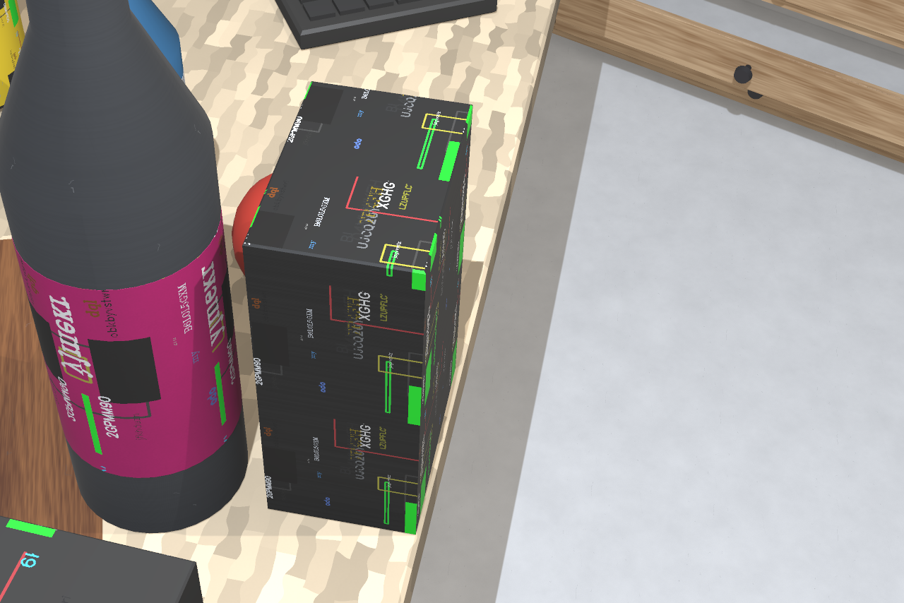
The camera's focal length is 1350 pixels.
From the camera's viewpoint, the farther of the surface at column 176, row 326 and the surface at column 252, row 382 is the surface at column 252, row 382.
For the box at column 358, row 301 versus the surface at column 804, row 32, closer to the camera is the box at column 358, row 301.
The camera depth at the surface at column 436, row 423 is 0.60 metres.
The surface at column 331, row 556 lies at roughly 0.58 metres from the camera.
The vector from the box at column 358, row 301 to the surface at column 804, row 32 has a length of 1.85 metres.
Between the surface at column 203, row 448 and the surface at column 150, row 39, the one lying at greater depth is the surface at column 203, row 448.
